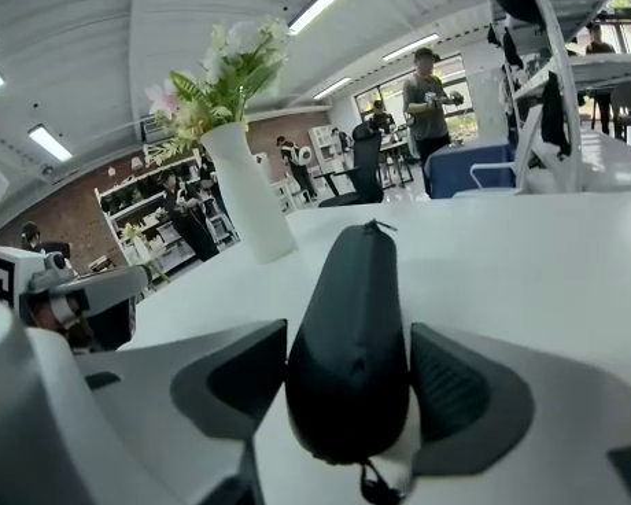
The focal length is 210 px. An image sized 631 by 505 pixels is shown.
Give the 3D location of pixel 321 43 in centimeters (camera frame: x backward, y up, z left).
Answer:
(-257.6, 366.0, 3.2)

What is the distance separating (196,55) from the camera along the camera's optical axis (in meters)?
1.981

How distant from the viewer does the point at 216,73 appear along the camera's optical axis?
20.1 centimetres

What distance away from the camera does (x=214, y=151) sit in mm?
292

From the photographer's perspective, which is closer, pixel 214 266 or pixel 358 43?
pixel 214 266

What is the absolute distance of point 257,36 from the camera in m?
0.167

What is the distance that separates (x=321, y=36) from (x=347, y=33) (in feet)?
1.630

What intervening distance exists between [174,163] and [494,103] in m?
7.088

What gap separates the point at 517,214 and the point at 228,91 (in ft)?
1.439

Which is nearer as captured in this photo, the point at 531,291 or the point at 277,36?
the point at 531,291

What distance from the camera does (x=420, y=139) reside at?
1.695m

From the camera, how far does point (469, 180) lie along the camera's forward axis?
4.070ft

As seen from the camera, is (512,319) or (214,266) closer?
(512,319)

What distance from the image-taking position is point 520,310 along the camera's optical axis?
110 mm

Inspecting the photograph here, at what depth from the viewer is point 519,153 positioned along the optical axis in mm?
668

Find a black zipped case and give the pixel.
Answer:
(351, 309)

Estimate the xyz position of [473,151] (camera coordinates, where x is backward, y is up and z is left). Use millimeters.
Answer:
(-1128, 719, -1154)

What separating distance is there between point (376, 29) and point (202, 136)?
4.446m
